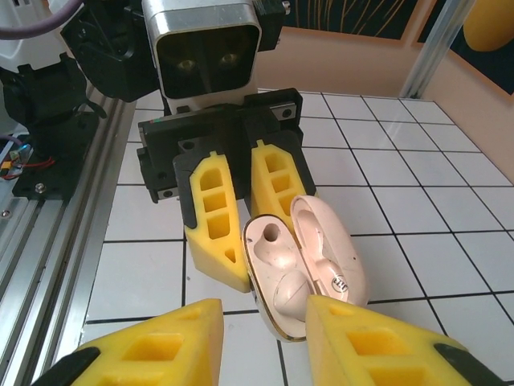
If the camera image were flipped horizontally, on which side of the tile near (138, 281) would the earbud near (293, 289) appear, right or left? Left
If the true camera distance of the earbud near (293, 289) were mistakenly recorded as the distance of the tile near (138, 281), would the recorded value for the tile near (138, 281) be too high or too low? Too low
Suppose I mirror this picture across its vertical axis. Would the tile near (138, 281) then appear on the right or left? Right
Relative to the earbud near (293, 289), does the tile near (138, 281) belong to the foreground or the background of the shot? The background
